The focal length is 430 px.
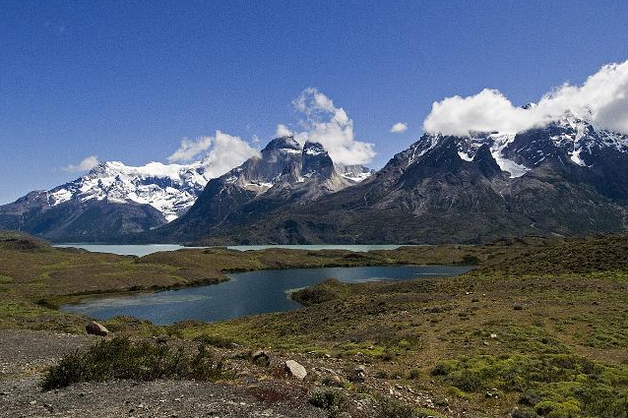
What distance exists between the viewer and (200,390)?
19335 millimetres

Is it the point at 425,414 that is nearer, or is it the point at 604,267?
the point at 425,414

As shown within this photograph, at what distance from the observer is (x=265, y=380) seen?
21.5 m

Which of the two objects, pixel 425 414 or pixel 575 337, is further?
pixel 575 337

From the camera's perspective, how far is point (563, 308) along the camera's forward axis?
1907 inches

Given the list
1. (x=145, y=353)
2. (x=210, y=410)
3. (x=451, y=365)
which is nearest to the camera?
(x=210, y=410)

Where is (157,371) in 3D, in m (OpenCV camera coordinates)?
(-7.55, 7.93, 21.94)

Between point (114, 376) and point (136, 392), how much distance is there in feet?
8.67

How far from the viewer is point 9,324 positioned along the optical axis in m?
47.8

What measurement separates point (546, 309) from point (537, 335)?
1328 centimetres

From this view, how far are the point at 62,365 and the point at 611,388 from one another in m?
28.0

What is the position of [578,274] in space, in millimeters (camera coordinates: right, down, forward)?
(47009, 11761, 73866)

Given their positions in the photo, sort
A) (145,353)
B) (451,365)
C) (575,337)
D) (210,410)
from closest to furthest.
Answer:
(210,410), (145,353), (451,365), (575,337)

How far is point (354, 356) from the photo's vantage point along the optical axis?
3329 cm

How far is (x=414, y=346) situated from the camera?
119 ft

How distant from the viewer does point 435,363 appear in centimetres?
3078

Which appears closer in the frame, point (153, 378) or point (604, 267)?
point (153, 378)

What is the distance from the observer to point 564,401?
21330mm

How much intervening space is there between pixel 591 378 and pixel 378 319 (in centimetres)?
2885

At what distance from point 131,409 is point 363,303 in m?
52.2

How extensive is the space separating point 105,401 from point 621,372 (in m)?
28.7

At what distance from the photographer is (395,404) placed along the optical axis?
1848 cm

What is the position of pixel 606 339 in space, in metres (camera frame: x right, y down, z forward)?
(24.44, 10.93, 34.70)
